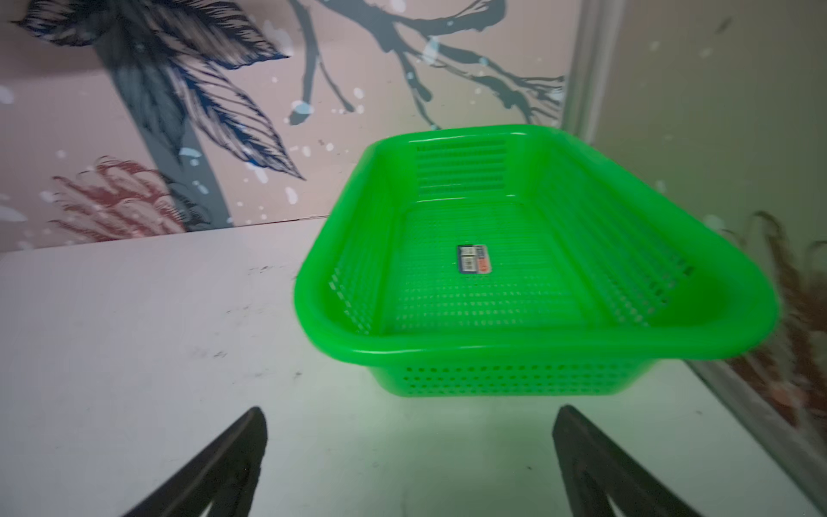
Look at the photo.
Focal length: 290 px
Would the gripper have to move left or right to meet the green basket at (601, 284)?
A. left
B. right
B
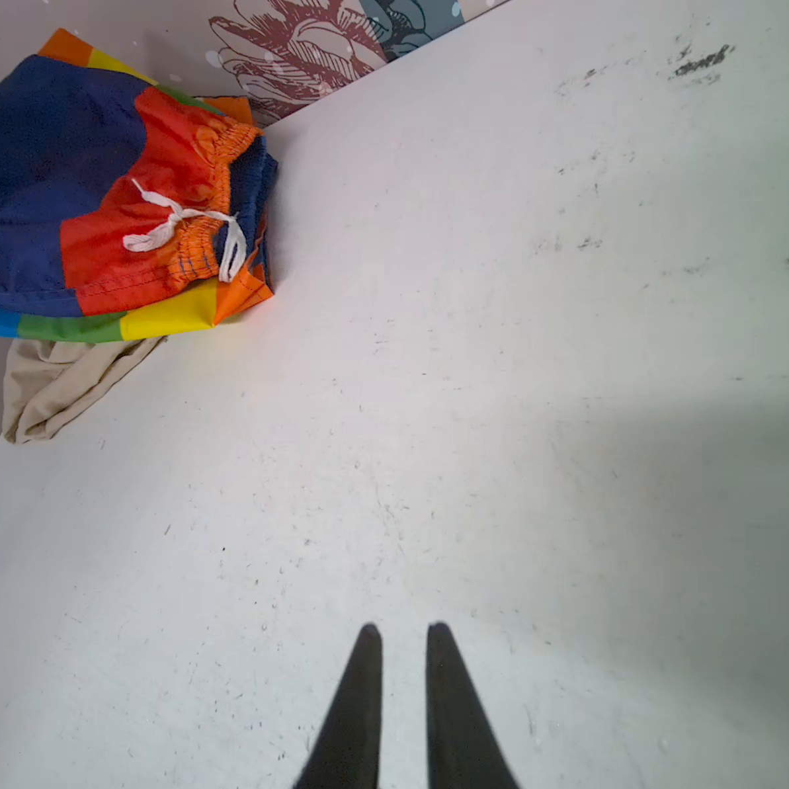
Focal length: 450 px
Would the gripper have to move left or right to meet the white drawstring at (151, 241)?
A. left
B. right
A
